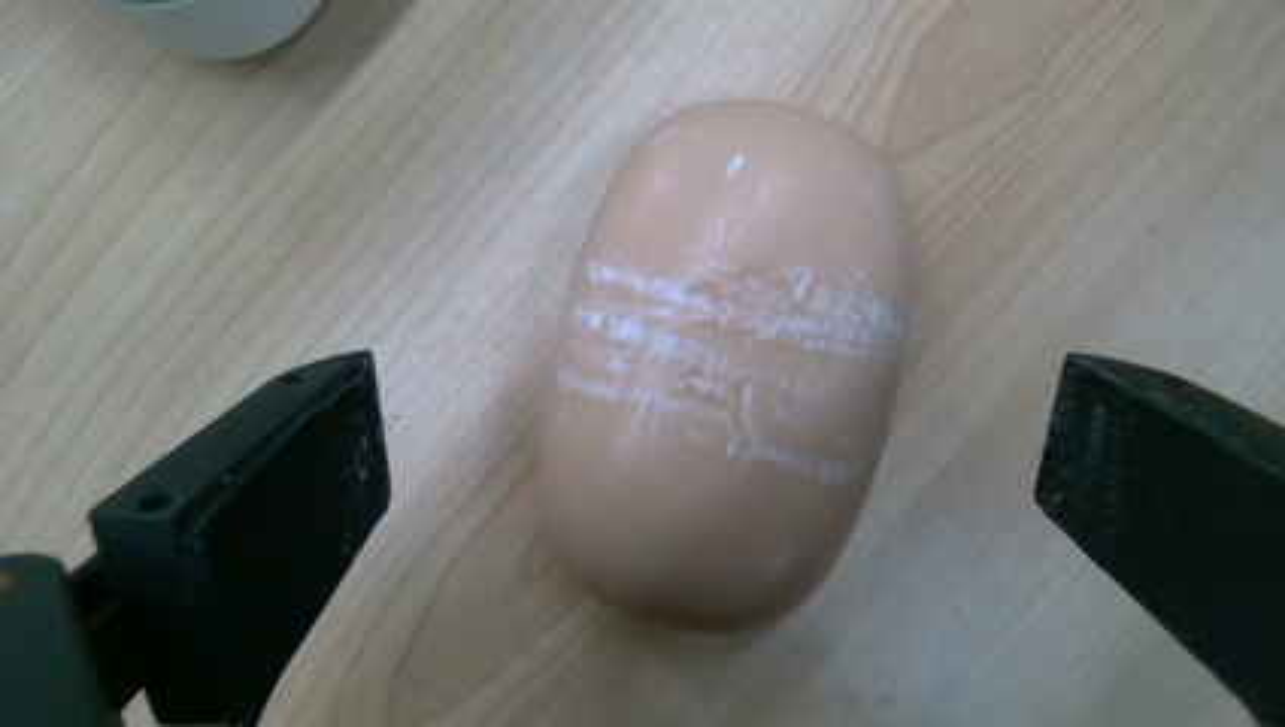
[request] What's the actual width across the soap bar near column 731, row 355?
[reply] roughly 5.7 cm
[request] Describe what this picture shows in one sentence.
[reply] A smooth, tan, rounded oblong object with rough whitish marks across its middle lies on a light wood-grain surface between two black gripper jaws, with part of a pale rounded item at the top left.
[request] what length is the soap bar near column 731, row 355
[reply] roughly 9.0 cm
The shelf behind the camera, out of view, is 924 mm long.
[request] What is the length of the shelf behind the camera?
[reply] 924 mm
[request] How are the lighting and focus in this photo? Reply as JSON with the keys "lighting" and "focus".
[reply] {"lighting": "soft and fairly even, with mild highlights", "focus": "slightly soft"}
